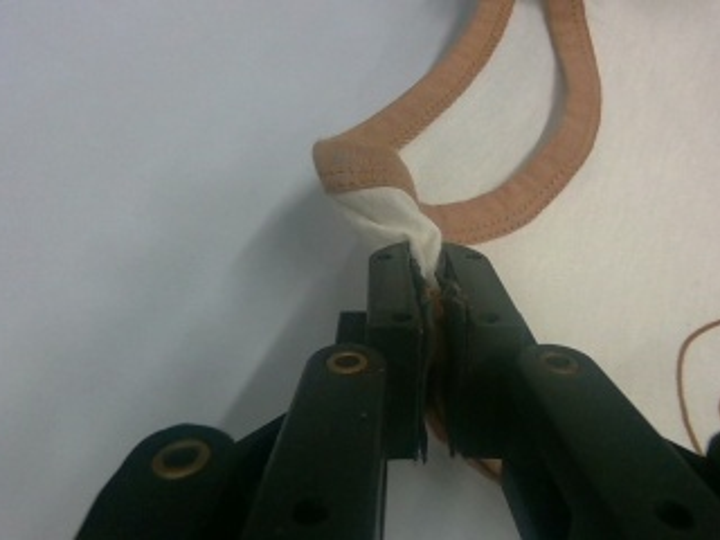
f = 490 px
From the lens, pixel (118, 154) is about 155 millimetres away.
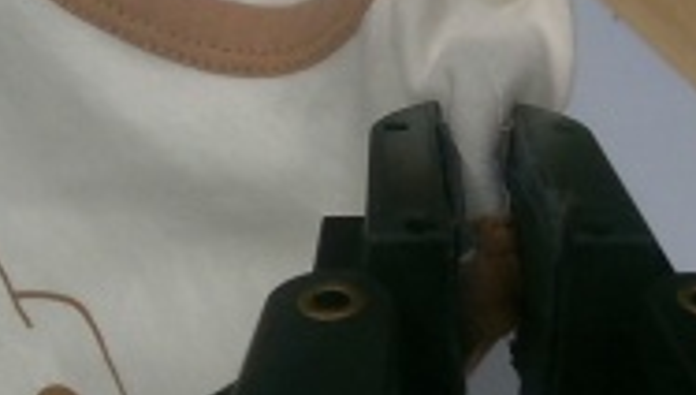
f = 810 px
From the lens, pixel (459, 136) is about 96 millimetres away.
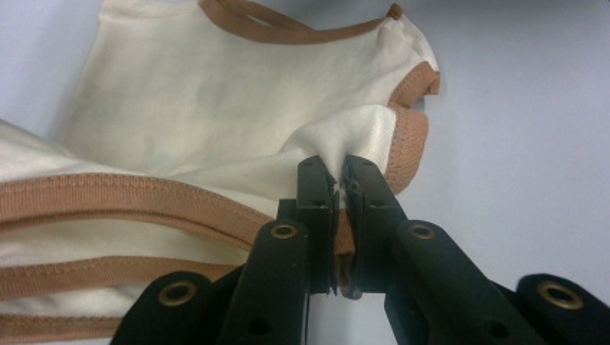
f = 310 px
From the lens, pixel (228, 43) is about 215 millimetres away.
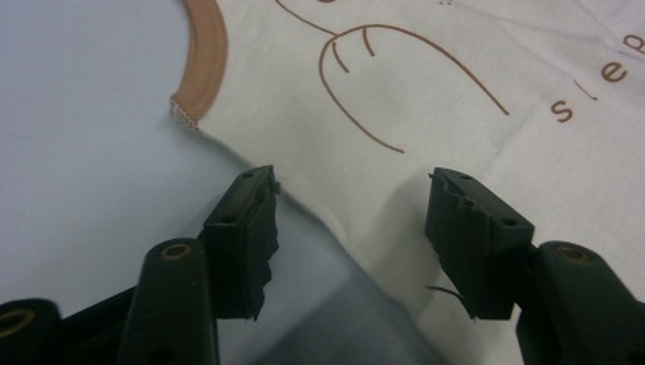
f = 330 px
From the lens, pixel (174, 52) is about 128 millimetres away.
